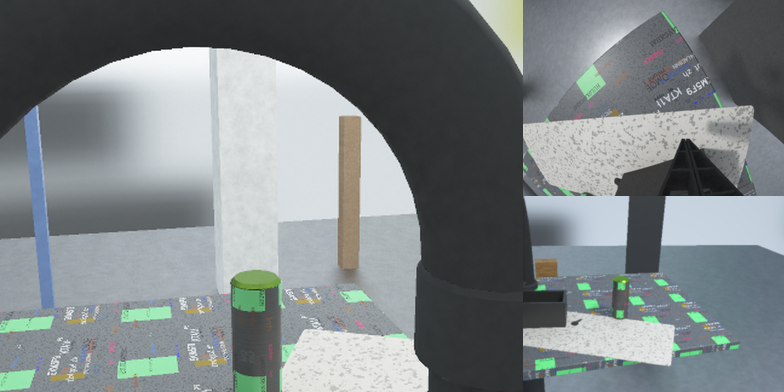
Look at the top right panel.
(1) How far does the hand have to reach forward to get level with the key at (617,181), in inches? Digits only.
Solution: 2.3
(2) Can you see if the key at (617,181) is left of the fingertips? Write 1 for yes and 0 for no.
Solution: 1
